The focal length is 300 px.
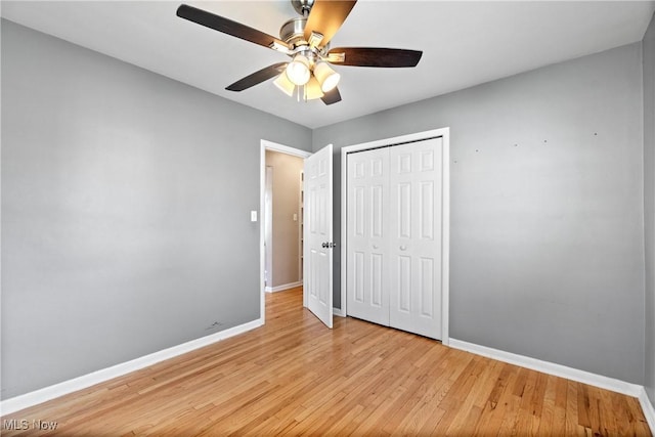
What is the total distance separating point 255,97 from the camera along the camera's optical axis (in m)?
3.04

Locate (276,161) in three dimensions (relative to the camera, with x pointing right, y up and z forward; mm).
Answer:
(-863, 977, 5039)

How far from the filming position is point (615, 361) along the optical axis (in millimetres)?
2129

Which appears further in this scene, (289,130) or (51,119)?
(289,130)

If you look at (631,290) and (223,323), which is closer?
(631,290)

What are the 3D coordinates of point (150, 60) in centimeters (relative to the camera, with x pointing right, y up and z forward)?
(-141, 125, 235)

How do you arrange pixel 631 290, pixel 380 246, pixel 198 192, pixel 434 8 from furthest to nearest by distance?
1. pixel 380 246
2. pixel 198 192
3. pixel 631 290
4. pixel 434 8

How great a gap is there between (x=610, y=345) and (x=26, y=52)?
14.8 feet

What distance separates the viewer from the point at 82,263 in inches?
84.4

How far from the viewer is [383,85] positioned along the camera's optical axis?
275cm

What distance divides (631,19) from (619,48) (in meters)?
0.34

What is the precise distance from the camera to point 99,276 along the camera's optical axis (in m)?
2.22

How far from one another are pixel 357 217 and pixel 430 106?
144 centimetres

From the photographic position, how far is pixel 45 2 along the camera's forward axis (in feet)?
5.67

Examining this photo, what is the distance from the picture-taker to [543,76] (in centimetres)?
241

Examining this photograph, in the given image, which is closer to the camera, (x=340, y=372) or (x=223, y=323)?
(x=340, y=372)

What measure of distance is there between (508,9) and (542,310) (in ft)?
7.21

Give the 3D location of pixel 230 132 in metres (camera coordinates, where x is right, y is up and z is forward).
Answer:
(-1.02, 0.90, 3.10)

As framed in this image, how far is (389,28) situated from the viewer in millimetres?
1932

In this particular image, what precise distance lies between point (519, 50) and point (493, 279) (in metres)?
1.84

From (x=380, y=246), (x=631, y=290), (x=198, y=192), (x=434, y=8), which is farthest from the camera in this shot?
(x=380, y=246)

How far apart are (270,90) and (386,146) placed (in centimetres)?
138

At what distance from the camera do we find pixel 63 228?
2.07 metres
